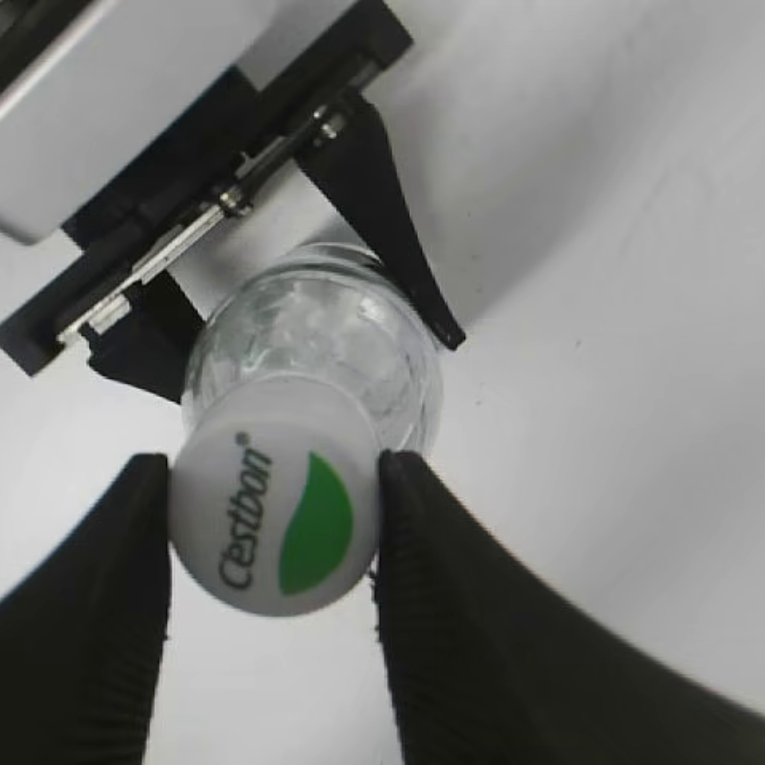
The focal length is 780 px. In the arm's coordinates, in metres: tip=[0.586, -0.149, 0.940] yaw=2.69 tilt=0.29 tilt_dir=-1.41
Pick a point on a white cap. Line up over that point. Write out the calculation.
White cap: at (273, 517)
Where the gripper would land: (277, 517)
Gap right in the image ≈ 0.003 m
Gap up in the image ≈ 0.008 m
Image right, in the arm's axes = (cos(yaw), sin(yaw)) = (cos(2.69), sin(2.69)) = (-0.900, 0.436)
Image up, in the arm's axes = (-sin(yaw), cos(yaw)) = (-0.436, -0.900)
Move = gap right × image right + gap up × image up = 0.003 × (-0.900, 0.436) + 0.008 × (-0.436, -0.900) = (-0.006, -0.006) m
Goal = tip + move = (0.586, -0.149) + (-0.006, -0.006) = (0.580, -0.155) m
Length of the move = √((-0.006)² + (-0.006)²) = 0.008 m
Lined up before the move (within 0.02 m)? 0.008 < 0.02, so yes
